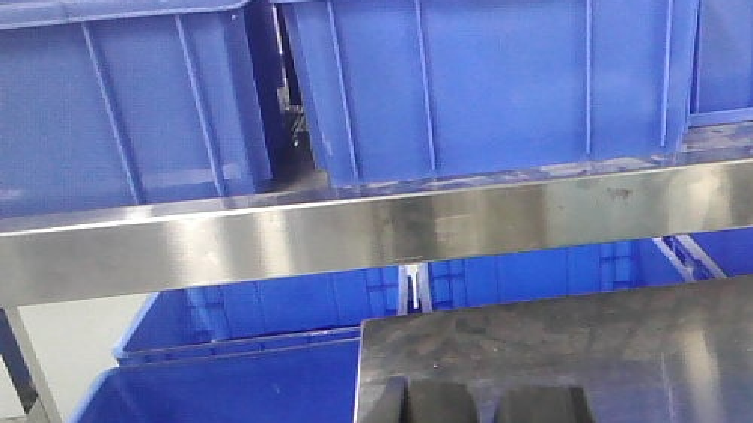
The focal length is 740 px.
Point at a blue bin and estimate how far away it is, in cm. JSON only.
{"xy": [443, 69], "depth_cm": 59.9}
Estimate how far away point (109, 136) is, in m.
0.58
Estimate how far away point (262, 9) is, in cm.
68.5
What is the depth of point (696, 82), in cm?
72.8
